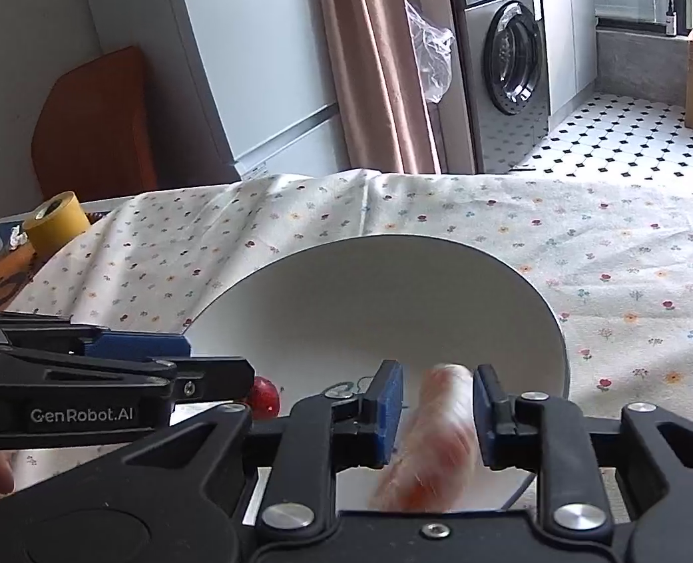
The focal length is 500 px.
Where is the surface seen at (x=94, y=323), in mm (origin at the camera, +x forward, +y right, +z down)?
(380, -214, 37)

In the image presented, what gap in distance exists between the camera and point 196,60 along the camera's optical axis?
898 mm

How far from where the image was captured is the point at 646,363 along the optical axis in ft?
0.724

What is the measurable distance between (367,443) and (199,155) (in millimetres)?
1084

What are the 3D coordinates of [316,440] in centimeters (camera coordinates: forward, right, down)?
(8.1, -0.6, 2.7)

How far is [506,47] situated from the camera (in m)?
1.572

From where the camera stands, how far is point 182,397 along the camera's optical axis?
0.584 ft

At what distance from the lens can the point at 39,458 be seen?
27.2 centimetres

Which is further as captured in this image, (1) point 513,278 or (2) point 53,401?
(1) point 513,278

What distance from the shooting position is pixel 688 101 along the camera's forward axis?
5.745ft

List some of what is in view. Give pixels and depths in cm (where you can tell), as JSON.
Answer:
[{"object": "red fruit", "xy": [263, 396]}, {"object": "yellow tape roll", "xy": [55, 222], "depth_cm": 50.2}]

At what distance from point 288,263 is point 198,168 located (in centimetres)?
88.8

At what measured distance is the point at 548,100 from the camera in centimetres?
191.7

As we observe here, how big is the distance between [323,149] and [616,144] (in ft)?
4.629

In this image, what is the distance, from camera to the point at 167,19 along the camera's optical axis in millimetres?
880

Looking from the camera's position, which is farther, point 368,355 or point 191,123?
point 191,123

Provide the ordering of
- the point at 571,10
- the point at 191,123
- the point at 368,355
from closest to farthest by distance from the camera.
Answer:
the point at 368,355
the point at 191,123
the point at 571,10

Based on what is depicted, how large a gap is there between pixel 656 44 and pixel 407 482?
2658 mm
